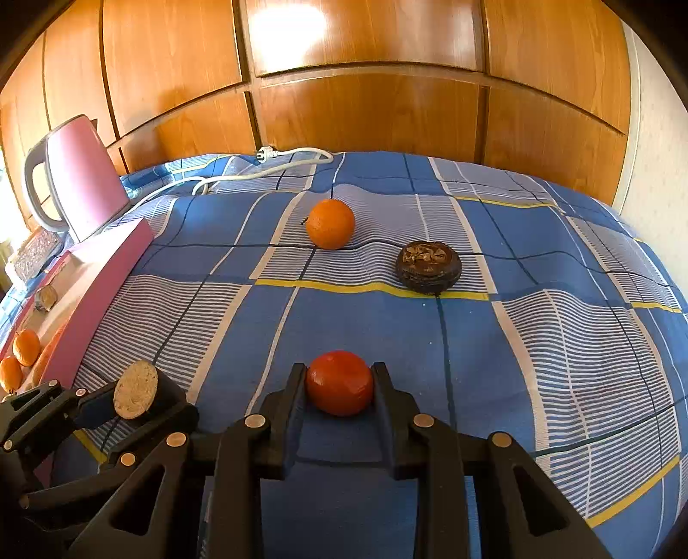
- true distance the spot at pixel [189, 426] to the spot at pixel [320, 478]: 68 millimeters
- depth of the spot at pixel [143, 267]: 214 millimeters
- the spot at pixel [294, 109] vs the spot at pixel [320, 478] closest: the spot at pixel [320, 478]
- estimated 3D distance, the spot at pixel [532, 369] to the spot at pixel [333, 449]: 108 millimeters
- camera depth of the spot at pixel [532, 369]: 108 millimeters
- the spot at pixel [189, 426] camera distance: 103 millimeters
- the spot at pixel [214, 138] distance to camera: 396 millimeters
